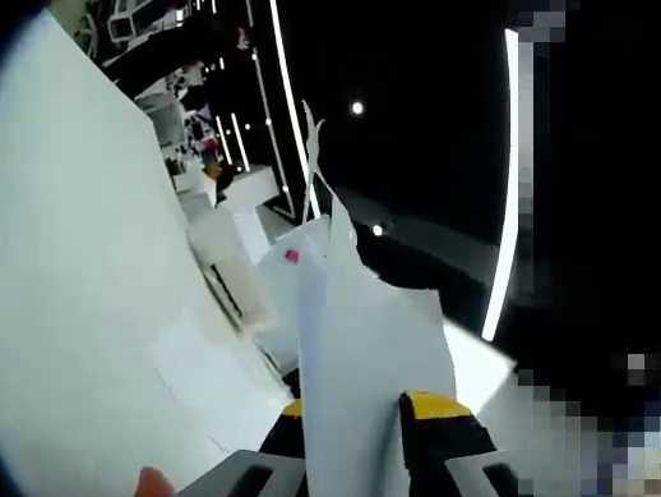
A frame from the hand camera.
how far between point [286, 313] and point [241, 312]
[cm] 56.2 cm
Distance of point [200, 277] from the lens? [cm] 61.3 cm
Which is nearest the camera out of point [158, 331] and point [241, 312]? Point [158, 331]
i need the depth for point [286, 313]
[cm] 144.4 cm
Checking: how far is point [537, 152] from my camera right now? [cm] 153.8 cm
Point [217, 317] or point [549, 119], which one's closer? Point [217, 317]
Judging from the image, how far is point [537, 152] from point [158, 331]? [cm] 234.4 cm
